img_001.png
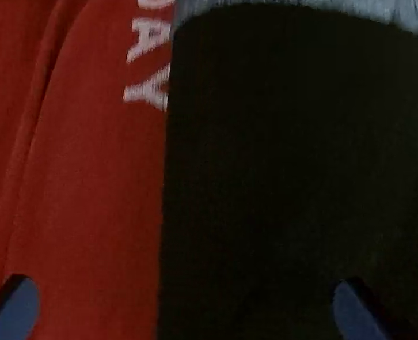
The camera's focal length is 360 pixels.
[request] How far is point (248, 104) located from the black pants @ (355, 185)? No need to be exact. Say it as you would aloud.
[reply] Two inches.
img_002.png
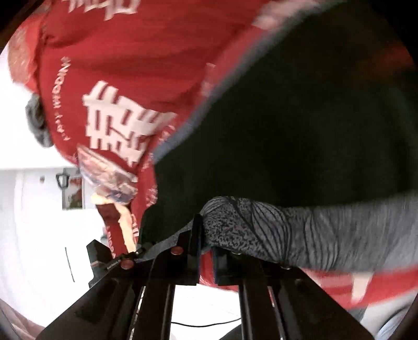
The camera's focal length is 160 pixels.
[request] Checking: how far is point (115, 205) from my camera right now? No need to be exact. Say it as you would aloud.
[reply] Thirty-two inches.
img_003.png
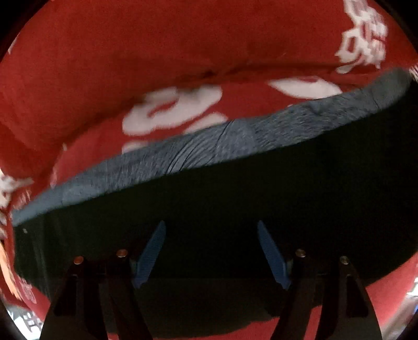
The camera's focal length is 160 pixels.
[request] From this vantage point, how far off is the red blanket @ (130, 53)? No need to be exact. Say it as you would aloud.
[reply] Four inches.
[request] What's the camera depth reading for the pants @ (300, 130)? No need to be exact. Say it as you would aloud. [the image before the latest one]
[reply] Six inches.
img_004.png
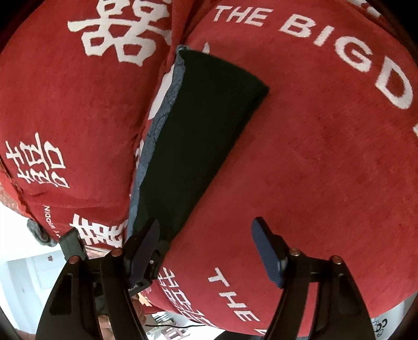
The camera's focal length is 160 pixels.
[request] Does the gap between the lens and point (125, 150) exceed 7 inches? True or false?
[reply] True.
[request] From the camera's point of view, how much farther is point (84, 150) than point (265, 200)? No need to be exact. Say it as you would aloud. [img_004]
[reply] Six inches.
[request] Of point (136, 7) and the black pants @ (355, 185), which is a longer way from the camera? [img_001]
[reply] Point (136, 7).
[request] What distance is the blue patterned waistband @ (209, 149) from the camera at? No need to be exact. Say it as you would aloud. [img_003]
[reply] Five inches.
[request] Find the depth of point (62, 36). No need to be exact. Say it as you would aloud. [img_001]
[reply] Nine inches.
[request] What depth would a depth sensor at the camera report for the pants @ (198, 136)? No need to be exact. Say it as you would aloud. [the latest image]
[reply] Seven inches.
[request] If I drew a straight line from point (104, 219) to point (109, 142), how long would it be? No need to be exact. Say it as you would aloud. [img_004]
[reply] Sixteen inches.
